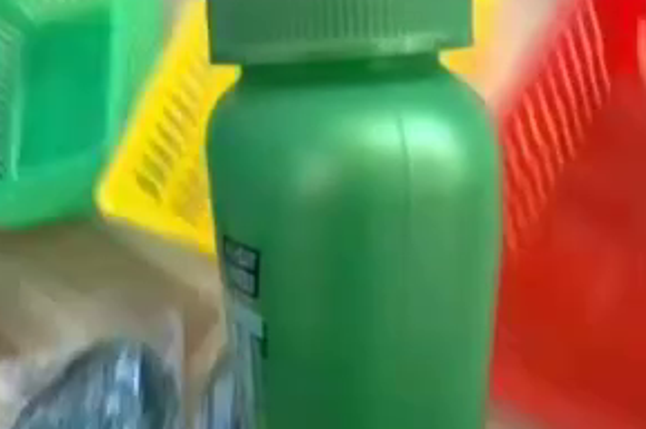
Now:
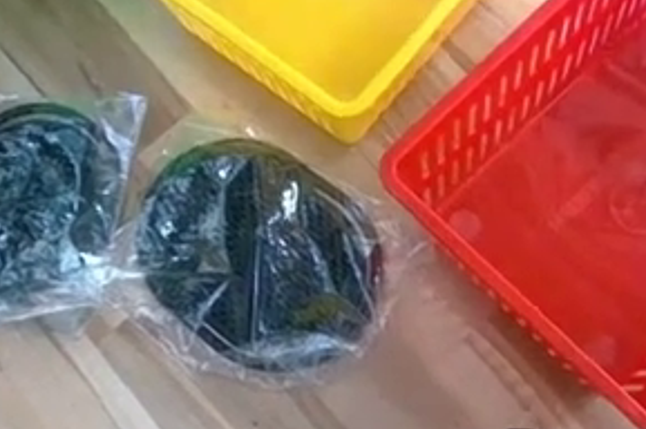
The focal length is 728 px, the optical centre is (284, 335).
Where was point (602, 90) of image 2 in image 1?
[598, 172]
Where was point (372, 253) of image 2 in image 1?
hidden
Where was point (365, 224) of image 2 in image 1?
hidden
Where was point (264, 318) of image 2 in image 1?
out of view
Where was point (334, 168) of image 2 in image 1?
hidden
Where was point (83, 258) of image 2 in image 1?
out of view
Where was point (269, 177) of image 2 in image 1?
hidden
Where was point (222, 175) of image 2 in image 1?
hidden
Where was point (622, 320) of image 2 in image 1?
out of view
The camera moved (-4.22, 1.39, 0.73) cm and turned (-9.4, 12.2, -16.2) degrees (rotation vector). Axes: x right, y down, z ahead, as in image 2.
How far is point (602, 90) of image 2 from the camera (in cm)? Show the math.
Match in image 1: (598, 172)
Lens distortion: small
With the camera's turn undone = (598, 172) rotated by (9.4, -12.2, 16.2) degrees = (485, 131)
Parallax in x = 485 - 602 = -117 px
Pixels from centre = 485 - 284 = 201 px
Depth = (focal length · move right - pixels from centre · move ahead) / parallax = (728 · (-4.22) - 201 · 0.73) / (-117) = (-3072.16 - 146.73) / (-117) = -3218.89 / (-117) = 27.5 cm
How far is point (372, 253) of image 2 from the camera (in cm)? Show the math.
Match in image 1: hidden, so can't triangulate
Depth ≈ 26.4 cm
